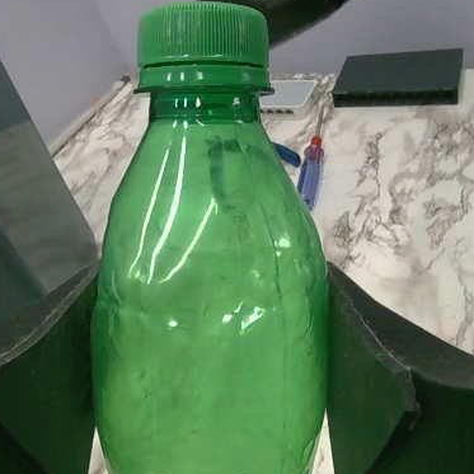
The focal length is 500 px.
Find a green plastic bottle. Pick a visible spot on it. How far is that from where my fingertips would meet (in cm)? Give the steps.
Where the fingertips would meet: at (214, 274), depth ≈ 14.9 cm
Green plastic bottle: at (211, 351), depth ≈ 9.9 cm
Forward = object depth − fingertip depth = 9.9 − 14.9 = -5.0 cm
Right of the fingertips ≈ 0.2 cm
Down from the fingertips ≈ 0.9 cm
Straight-line distance = √(forward² + right² + down²) = √((-5.0)² + 0.2² + 0.9²) = 5.1 cm
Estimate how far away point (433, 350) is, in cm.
8.2
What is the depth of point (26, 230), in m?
0.383
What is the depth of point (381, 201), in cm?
53.0
